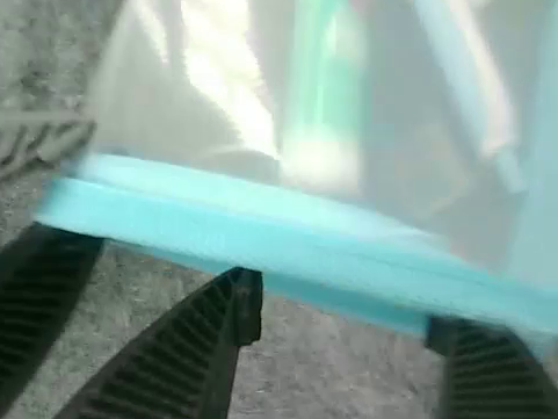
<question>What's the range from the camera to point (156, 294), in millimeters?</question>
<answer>243 mm.</answer>
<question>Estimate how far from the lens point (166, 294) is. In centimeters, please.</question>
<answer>24.3 cm.</answer>
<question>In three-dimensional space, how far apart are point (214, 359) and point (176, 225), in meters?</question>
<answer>0.035 m.</answer>
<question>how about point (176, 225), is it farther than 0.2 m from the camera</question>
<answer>No.</answer>
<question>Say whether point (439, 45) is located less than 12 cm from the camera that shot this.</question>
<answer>No.</answer>
